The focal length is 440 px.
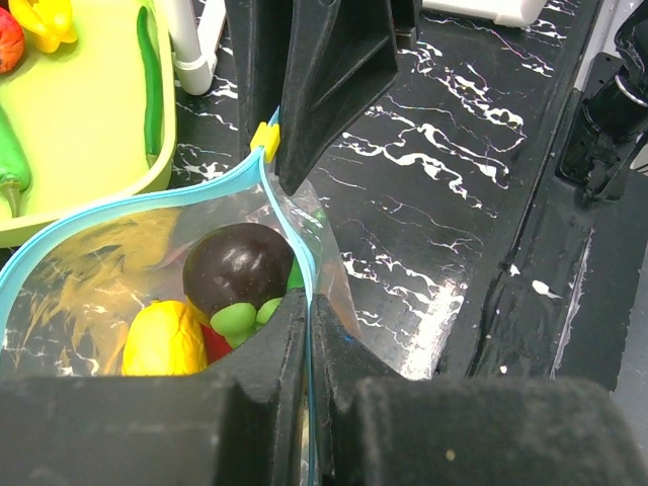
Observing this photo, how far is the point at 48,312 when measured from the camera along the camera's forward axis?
0.554ft

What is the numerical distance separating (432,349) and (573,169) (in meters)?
0.257

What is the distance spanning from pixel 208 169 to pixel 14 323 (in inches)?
12.02

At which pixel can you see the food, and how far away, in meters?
(237, 265), 0.220 meters

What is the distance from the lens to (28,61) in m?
0.467

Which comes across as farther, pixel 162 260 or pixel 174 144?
pixel 174 144

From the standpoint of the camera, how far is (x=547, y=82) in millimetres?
525

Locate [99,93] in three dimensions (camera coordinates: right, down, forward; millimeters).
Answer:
(-240, -159, 460)

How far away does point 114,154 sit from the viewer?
0.433 meters

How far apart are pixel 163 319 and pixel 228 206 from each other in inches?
3.74

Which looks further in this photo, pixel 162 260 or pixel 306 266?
pixel 162 260

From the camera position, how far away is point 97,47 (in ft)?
1.583

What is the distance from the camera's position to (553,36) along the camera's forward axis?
556 mm

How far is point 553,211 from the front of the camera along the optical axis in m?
0.457

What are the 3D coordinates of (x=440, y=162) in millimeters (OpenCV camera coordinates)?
(123, -85, 466)

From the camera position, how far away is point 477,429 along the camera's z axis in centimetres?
3.1

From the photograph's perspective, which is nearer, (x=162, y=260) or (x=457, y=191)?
(x=162, y=260)

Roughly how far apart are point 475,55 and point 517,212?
21.1 centimetres
